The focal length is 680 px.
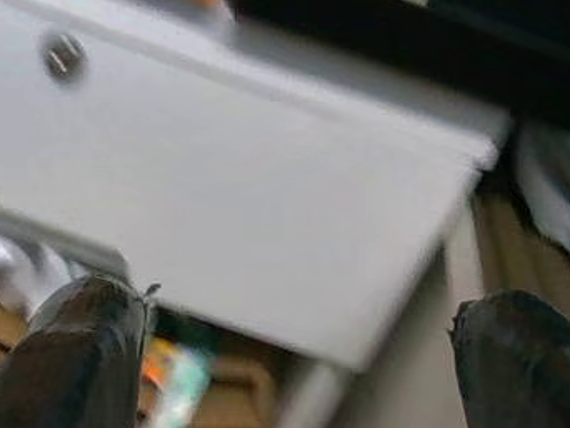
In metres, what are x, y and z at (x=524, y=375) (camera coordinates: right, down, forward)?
(0.028, 0.019, 0.079)

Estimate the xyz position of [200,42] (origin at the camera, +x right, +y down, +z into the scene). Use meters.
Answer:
(-0.039, -0.079, 0.323)

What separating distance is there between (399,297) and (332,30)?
0.16 meters

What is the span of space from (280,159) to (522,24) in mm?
124

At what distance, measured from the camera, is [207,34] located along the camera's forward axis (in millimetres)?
320

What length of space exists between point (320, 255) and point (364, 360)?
3.32 inches

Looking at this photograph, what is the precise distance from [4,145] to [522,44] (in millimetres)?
256

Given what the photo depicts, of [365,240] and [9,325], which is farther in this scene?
[9,325]

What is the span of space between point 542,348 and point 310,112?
0.26 metres

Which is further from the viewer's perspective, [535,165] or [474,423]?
[535,165]

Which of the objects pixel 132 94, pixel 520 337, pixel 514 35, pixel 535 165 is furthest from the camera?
pixel 535 165

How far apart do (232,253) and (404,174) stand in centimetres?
10.4

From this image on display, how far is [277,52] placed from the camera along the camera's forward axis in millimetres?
322

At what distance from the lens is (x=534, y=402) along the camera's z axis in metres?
0.07

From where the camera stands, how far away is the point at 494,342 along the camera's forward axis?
3.50 inches

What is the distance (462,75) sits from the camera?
12.12 inches

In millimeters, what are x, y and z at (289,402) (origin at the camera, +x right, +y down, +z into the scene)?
(3, 129, 456)

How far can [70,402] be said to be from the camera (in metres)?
0.06

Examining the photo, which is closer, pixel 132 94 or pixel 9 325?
pixel 132 94

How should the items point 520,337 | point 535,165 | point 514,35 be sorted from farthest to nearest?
point 535,165, point 514,35, point 520,337

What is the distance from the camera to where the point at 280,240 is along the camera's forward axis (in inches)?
14.77

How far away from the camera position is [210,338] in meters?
0.45

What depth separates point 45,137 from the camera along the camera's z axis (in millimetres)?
356
